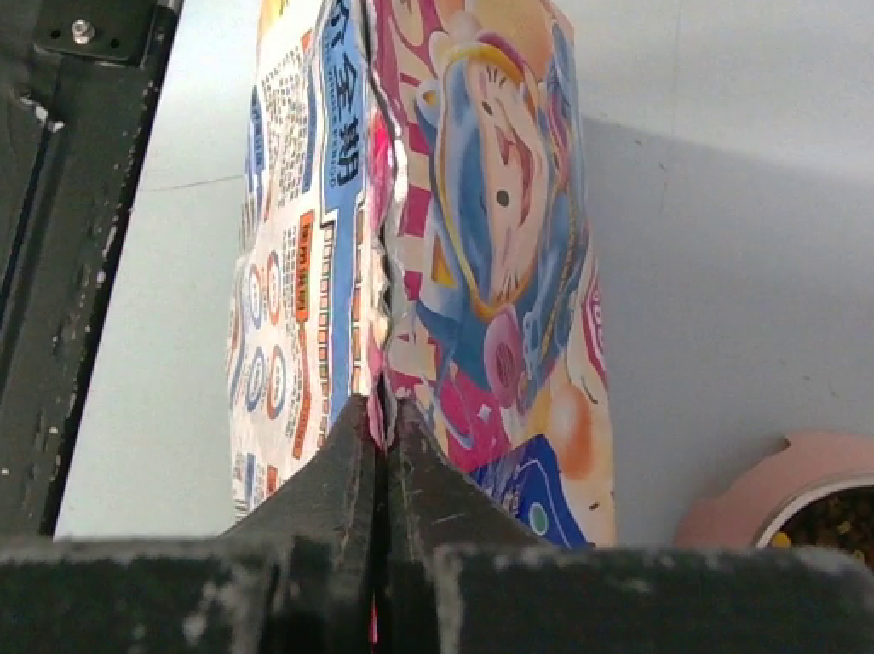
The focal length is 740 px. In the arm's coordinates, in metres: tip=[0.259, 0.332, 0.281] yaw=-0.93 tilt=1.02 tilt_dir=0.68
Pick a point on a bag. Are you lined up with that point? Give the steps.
Bag: pixel (423, 223)
Spot straight below the gripper: (424, 420)
Error right in the image ≈ 0.008 m
Error up in the image ≈ 0.048 m
Image right, in the arm's axes = (cos(yaw), sin(yaw)) = (cos(-0.93), sin(-0.93)) = (0.598, -0.802)
Image up, in the arm's axes = (-sin(yaw), cos(yaw)) = (0.802, 0.598)
Move = error right * image right + error up * image up = 0.008 * (0.598, -0.802) + 0.048 * (0.802, 0.598) = (0.043, 0.022) m
New position = tip + move = (0.259, 0.332) + (0.043, 0.022) = (0.302, 0.354) m
Distance to move = sqrt(0.043^2 + 0.022^2) = 0.048 m
Lined up (within 0.02 m)? 0.048 >= 0.02, so no
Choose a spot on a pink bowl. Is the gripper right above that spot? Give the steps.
Pink bowl: pixel (747, 504)
Spot straight below the gripper: (424, 420)
Error right in the image ≈ 0.162 m
Error up in the image ≈ -0.044 m
Image right, in the arm's axes = (cos(yaw), sin(yaw)) = (cos(-0.93), sin(-0.93)) = (0.598, -0.802)
Image up, in the arm's axes = (-sin(yaw), cos(yaw)) = (0.802, 0.598)
Move = error right * image right + error up * image up = 0.162 * (0.598, -0.802) + (-0.044) * (0.802, 0.598) = (0.062, -0.156) m
New position = tip + move = (0.259, 0.332) + (0.062, -0.156) = (0.321, 0.176) m
Distance to move = sqrt(0.062^2 + (-0.156)^2) = 0.168 m
Lined up (within 0.02 m)? 0.168 >= 0.02, so no
